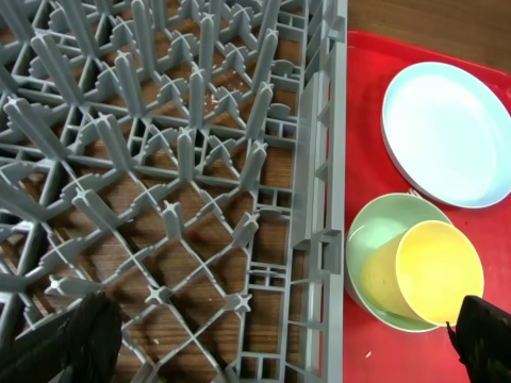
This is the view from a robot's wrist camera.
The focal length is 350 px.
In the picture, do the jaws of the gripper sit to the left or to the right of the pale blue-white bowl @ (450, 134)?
left

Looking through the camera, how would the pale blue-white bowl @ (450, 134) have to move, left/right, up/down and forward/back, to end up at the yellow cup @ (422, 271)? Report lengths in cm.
left by 7, down by 14 and back by 10

